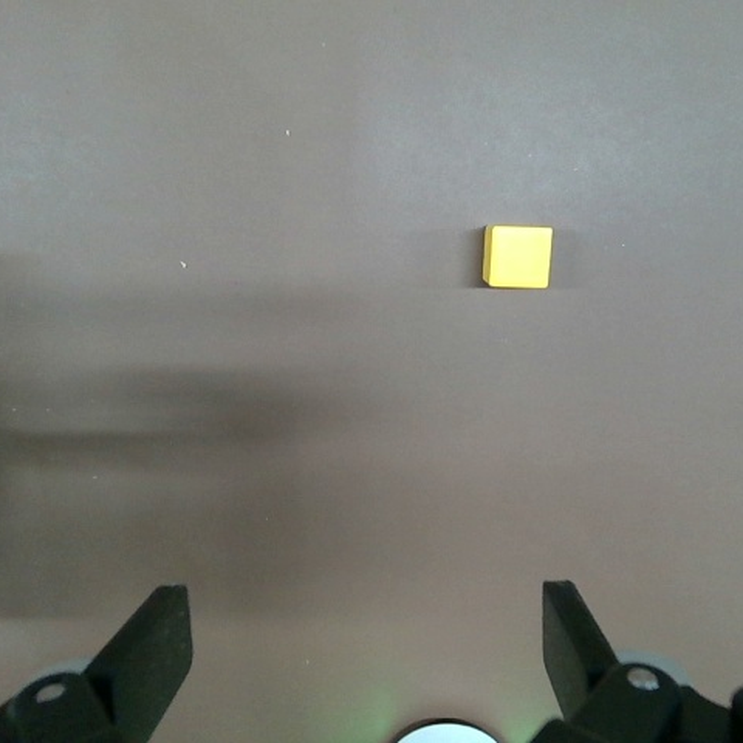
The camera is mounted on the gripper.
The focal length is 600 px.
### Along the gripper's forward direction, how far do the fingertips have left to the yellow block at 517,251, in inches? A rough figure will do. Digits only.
14

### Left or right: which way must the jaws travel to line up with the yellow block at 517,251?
right

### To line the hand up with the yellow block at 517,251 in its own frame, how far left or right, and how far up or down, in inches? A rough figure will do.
4 to the right / 5 up

